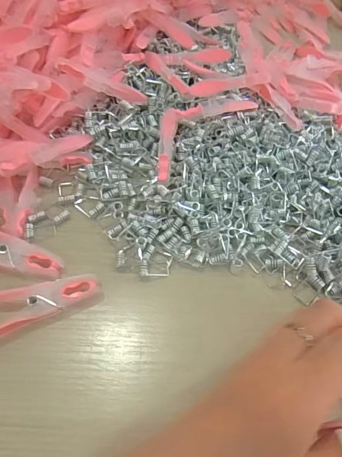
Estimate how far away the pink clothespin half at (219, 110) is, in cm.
34.4
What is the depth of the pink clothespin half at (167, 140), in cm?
33.1
